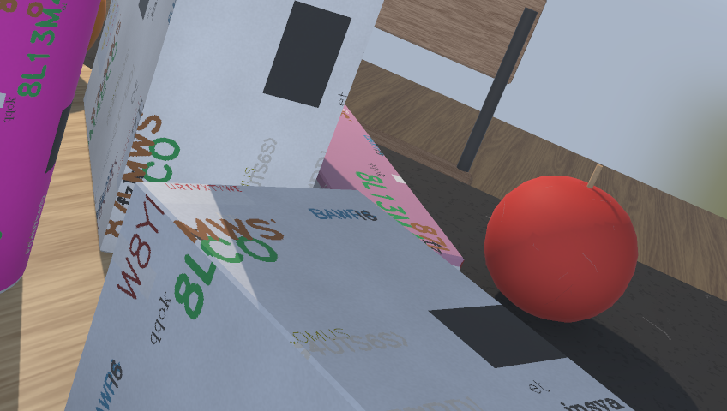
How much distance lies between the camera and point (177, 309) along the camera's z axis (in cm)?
22.2

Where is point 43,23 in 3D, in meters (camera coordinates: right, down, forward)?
(-0.080, -0.046, 0.256)

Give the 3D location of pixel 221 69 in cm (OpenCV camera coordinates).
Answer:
(-4.6, -4.4, 32.8)

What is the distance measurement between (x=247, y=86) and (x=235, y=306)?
0.14 meters

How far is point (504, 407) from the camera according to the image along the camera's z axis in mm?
200

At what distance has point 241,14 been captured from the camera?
322mm

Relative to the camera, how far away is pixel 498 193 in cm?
371.3

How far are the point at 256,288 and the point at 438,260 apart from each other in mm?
64

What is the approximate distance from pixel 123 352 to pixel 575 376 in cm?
10.4

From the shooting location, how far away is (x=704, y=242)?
4136mm

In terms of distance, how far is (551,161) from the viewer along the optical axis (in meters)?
4.44

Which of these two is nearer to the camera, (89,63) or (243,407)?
(243,407)

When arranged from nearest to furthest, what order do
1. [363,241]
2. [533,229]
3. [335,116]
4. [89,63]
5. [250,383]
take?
[250,383] < [363,241] < [335,116] < [533,229] < [89,63]

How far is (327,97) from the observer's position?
0.34 m

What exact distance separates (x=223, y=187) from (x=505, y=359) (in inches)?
3.19

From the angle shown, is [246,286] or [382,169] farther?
[382,169]

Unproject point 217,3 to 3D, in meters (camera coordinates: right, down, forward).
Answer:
(-0.046, -0.063, 0.318)

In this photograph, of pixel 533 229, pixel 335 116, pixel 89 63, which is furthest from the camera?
pixel 89 63

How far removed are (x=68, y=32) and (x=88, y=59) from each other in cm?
27.3

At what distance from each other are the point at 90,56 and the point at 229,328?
1.179ft

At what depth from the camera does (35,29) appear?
0.26m

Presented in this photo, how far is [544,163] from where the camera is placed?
435.6 centimetres
